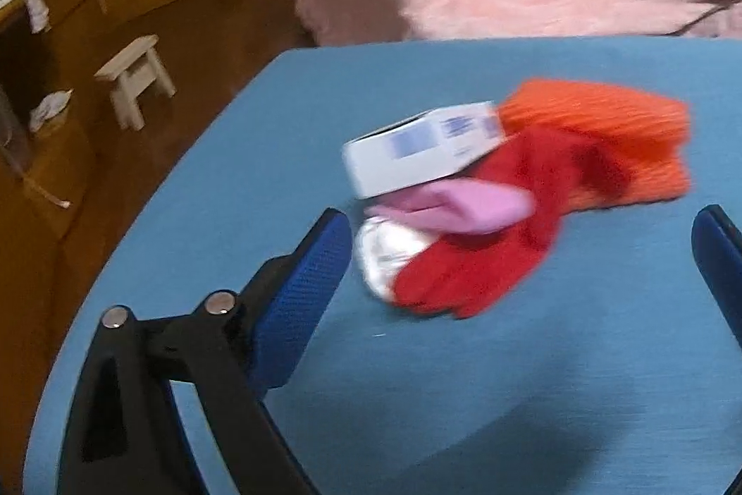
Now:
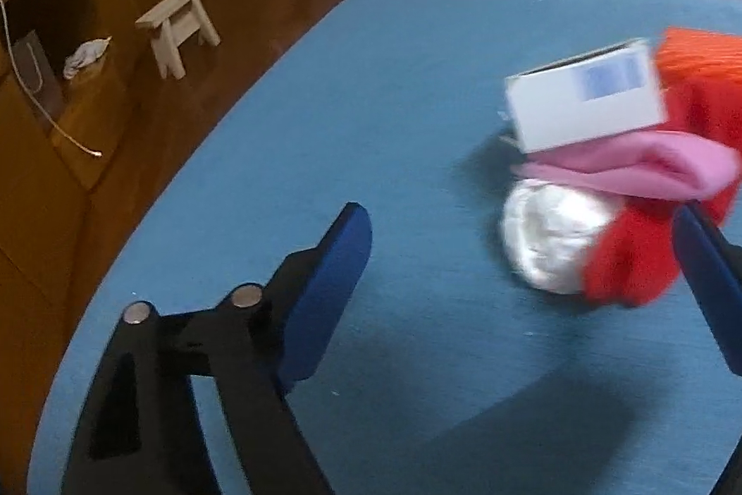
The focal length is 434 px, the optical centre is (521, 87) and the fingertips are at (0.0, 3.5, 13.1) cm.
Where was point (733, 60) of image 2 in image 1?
[570, 108]
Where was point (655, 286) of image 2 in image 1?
[480, 300]
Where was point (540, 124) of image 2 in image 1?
[370, 177]
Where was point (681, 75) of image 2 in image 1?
[523, 123]
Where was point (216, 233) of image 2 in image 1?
[170, 263]
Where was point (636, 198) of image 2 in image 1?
[441, 231]
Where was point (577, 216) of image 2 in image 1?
[400, 246]
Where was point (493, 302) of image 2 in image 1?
[358, 312]
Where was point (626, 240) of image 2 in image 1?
[439, 263]
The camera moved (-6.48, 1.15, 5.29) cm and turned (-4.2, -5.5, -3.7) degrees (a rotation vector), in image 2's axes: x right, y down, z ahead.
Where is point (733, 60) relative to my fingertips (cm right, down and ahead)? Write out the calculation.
Same point in image 1: (570, 108)
Lens distortion: too large to triangulate
Estimated depth ≈ 23.5 cm
Right of the camera ≈ 12.6 cm
Down from the camera ≈ -1.5 cm
Offset = (right, down, depth) - fingertips = (12.6, -1.5, 23.5) - (0.0, 3.5, 13.1) = (12.6, -5.0, 10.4) cm
Between the fingers? no
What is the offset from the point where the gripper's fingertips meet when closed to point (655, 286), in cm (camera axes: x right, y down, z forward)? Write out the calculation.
Same point in image 1: (480, 300)
Lens distortion: too large to triangulate
Estimated depth ≈ 16.0 cm
Right of the camera ≈ 5.6 cm
Down from the camera ≈ 8.3 cm
Offset = (right, down, depth) - fingertips = (5.6, 8.3, 16.0) - (0.0, 3.5, 13.1) = (5.6, 4.8, 2.9) cm
Between the fingers? no
